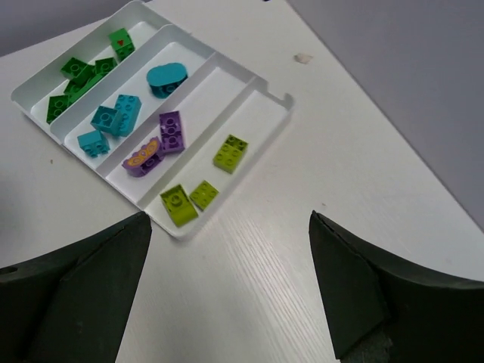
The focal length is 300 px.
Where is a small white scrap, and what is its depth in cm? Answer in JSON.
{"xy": [303, 58], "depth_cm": 50.8}
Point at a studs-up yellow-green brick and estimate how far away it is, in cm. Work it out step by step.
Position in the image: (180, 209)
Edges: (169, 189), (187, 222)
Span in pixels = sqrt((187 - 169)^2 + (222 - 189)^2) = 38 px
True span: about 5.1 cm
Distance from the camera = focal length * true span / span in pixels = 300 * 5.1 / 38 = 40.3 cm
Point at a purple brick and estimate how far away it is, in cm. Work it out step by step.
Position in the image: (145, 159)
Edges: (128, 173), (160, 147)
Span in pixels = sqrt((160 - 128)^2 + (173 - 147)^2) = 41 px
True span: about 5.8 cm
Distance from the camera = focal length * true span / span in pixels = 300 * 5.8 / 41 = 42.4 cm
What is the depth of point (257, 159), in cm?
43.7
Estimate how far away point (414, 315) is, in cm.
6.0
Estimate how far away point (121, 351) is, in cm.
35.2
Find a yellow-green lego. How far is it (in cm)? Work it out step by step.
Position in the image: (204, 194)
Edges: (195, 204), (211, 185)
Span in pixels = sqrt((211 - 195)^2 + (204 - 185)^2) = 25 px
True span: about 3.4 cm
Distance from the camera = focal length * true span / span in pixels = 300 * 3.4 / 25 = 40.8 cm
